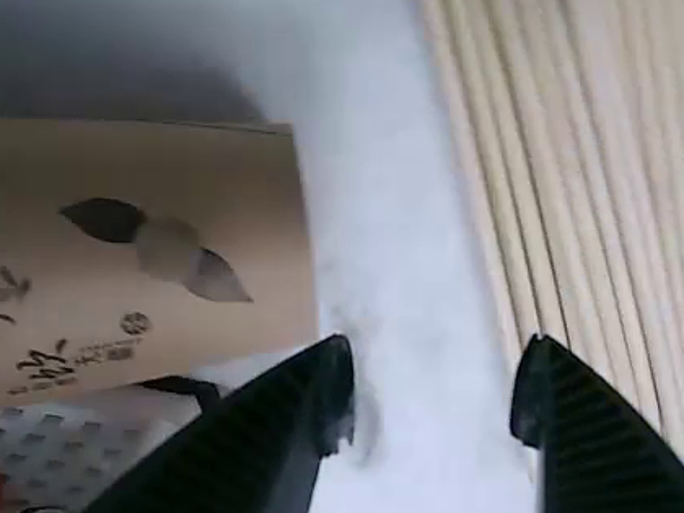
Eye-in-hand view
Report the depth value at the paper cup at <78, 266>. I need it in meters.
0.147

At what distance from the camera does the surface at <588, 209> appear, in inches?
7.8

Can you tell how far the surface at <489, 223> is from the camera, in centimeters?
20.2

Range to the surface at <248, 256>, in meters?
0.157

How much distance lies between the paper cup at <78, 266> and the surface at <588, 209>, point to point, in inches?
5.2

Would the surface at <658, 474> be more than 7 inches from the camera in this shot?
no

